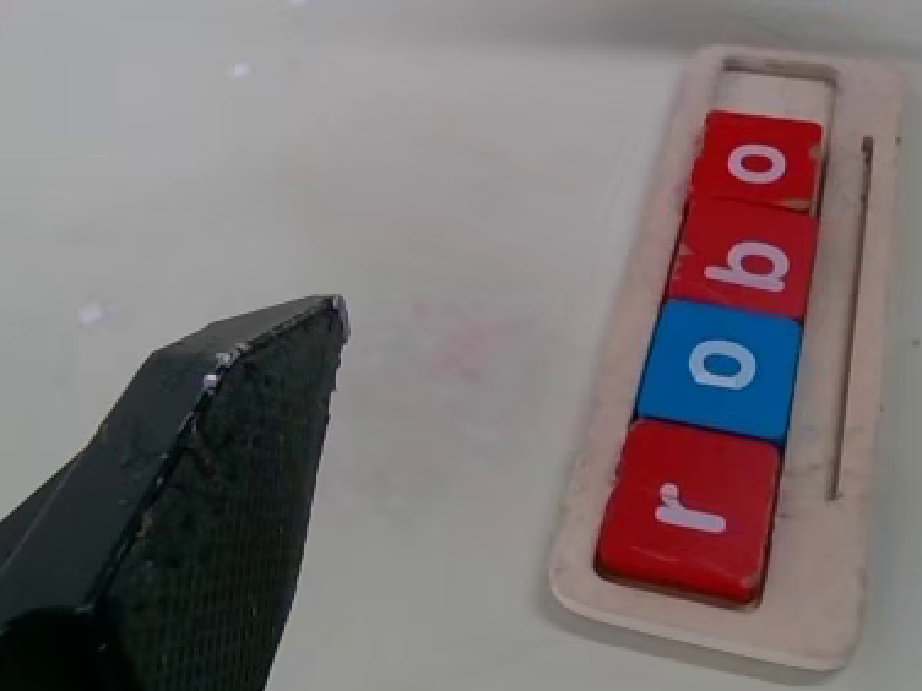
Operator: Tell me how far into the scene the wooden tray sits, measured from the camera. Report lengths in inches.
Robot: Its depth is about 6.9 inches.
Operator: Not the length, the width: how wide is the red block @ (690, 513), in inches?
Robot: About 1.2 inches across.
Operator: Does the wooden tray have a width larger than 1.4 inches? (yes/no)
Robot: Yes
Operator: I'd like to know the width of the blue block @ (722, 363). Report lengths in inches.
Robot: Maybe 1.2 inches.
